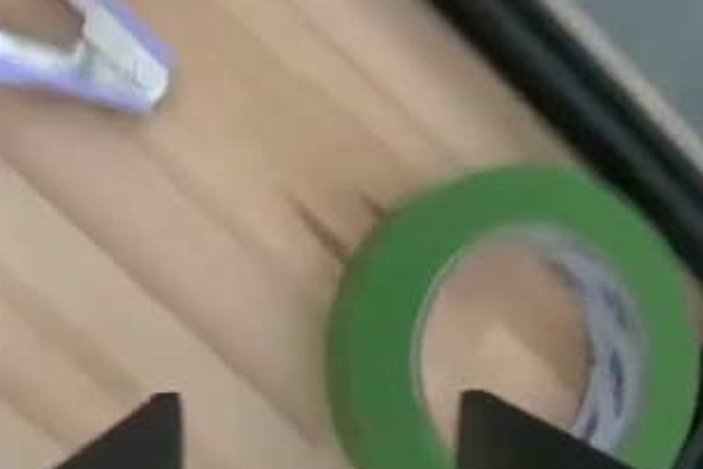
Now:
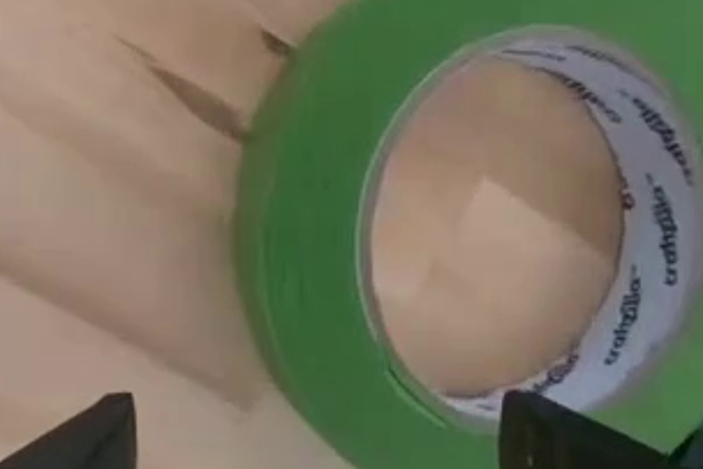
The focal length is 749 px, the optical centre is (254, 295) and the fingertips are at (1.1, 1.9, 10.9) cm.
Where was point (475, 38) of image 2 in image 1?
[503, 226]
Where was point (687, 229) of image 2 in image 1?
[631, 385]
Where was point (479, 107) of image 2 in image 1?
[501, 274]
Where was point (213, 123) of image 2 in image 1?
[328, 248]
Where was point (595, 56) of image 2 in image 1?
[579, 253]
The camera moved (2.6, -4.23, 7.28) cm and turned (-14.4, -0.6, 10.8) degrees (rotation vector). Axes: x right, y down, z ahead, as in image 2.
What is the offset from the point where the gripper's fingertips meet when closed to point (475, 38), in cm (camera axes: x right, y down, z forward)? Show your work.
Match in image 1: (503, 226)
Lens distortion: small
Corrected for the turn = (503, 226) rotated by (14.4, 0.6, -10.8) degrees = (491, -23)
Shift in y = -23 − 38 = -61 px
Pixels from centre = -23 − 295 = -318 px
Depth = (focal length × move down − pixels from centre × move ahead) ÷ shift = (749 × (-4.23) − (-318) × 7.28) ÷ (-61) = (-3168.27 − (-2315.04)) ÷ (-61) = -853.23 ÷ (-61) = 14.0 cm
Right of the camera = (x − centre x) × depth ÷ focal length = (475 − 254) × 14.0 ÷ 749 = 4.1 cm
Down from the camera = (y − centre y) × depth ÷ focal length = (38 − 295) × 14.0 ÷ 749 = -4.8 cm
From the fingertips = (right, down, depth) − fingertips = (4.1, -4.8, 14.0) − (1.1, 1.9, 10.9) = (3.0, -6.7, 3.1) cm
Between the fingers? no
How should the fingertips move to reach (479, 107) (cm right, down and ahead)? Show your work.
Match in image 1: (501, 274)
Lens distortion: small
Corrected for the turn = (501, 274) rotated by (14.4, 0.6, -10.8) degrees = (495, 31)
Shift in y = 31 − 107 = -76 px
Pixels from centre = 31 − 295 = -264 px
Depth = (focal length × move down − pixels from centre × move ahead) ÷ shift = (749 × (-4.23) − (-264) × 7.28) ÷ (-76) = (-3168.27 − (-1921.92)) ÷ (-76) = -1246.35 ÷ (-76) = 16.4 cm
Right of the camera = (x − centre x) × depth ÷ focal length = (479 − 254) × 16.4 ÷ 749 = 4.9 cm
Down from the camera = (y − centre y) × depth ÷ focal length = (107 − 295) × 16.4 ÷ 749 = -4.1 cm
From the fingertips = (right, down, depth) − fingertips = (4.9, -4.1, 16.4) − (1.1, 1.9, 10.9) = (3.8, -6.0, 5.5) cm
Between the fingers? no
